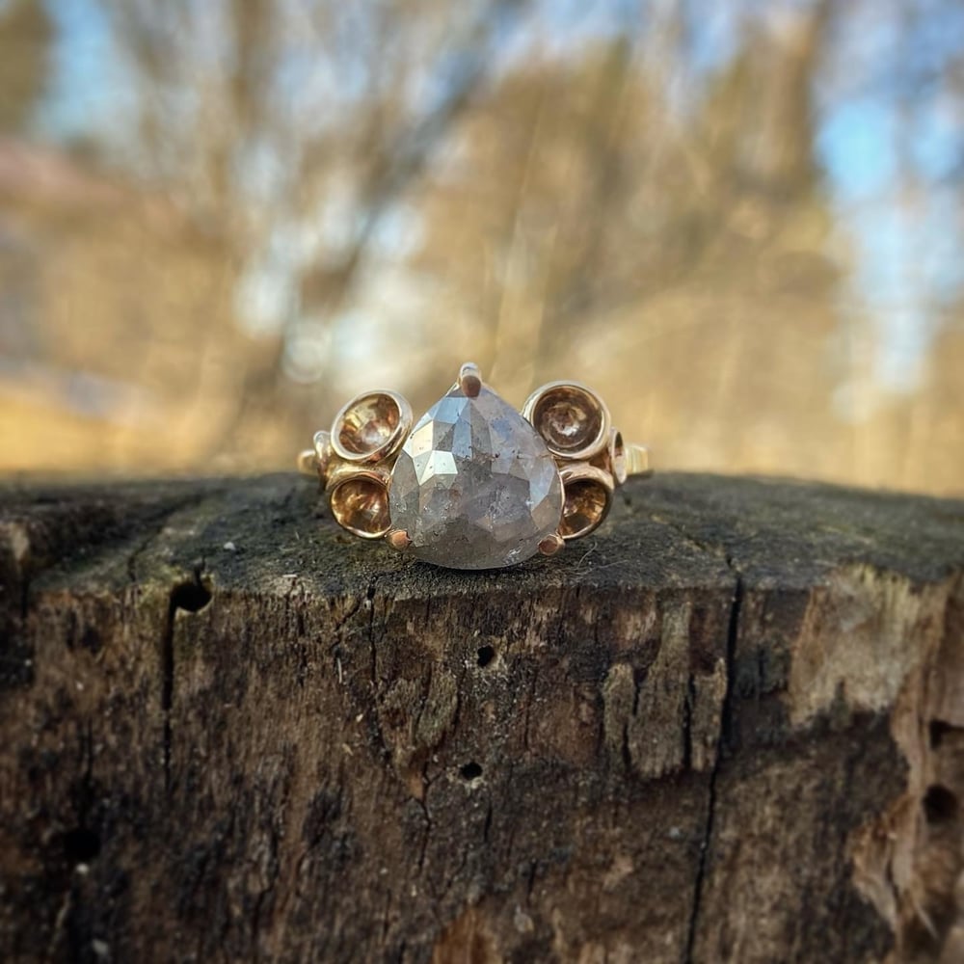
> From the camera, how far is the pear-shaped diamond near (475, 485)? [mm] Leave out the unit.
61
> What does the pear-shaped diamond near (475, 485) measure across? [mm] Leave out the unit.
9
